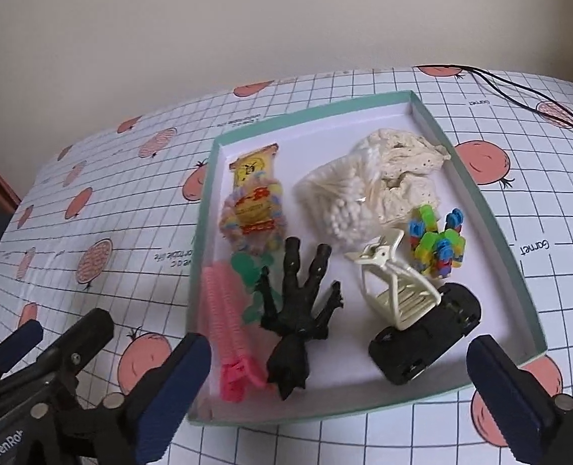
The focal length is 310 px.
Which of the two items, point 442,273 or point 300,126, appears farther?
point 300,126

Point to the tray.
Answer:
(331, 413)

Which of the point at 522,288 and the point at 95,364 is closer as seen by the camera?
the point at 522,288

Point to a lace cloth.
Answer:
(407,161)

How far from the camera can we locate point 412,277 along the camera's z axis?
156mm

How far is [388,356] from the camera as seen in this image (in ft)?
0.517

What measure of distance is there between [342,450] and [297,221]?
0.598ft

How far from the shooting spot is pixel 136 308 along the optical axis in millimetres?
270

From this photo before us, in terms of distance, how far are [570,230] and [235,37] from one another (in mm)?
541

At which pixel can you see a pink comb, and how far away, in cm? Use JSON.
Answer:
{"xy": [224, 312], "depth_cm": 21.0}

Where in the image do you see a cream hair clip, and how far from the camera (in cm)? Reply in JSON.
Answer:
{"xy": [400, 288], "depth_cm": 16.7}

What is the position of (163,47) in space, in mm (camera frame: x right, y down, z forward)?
(-246, -348, 478)

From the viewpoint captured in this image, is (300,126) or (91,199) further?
(91,199)

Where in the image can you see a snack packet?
(252, 168)

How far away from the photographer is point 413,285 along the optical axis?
162 mm

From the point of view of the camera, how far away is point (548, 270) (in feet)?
0.558

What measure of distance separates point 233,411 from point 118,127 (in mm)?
609

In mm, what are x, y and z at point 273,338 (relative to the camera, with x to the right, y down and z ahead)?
(-10, 73, 207)

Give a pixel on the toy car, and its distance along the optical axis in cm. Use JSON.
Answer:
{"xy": [426, 338], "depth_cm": 15.5}

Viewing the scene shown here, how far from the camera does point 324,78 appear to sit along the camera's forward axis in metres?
0.412

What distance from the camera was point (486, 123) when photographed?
0.274 meters

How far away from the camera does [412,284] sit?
0.527 feet

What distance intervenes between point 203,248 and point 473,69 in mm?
411
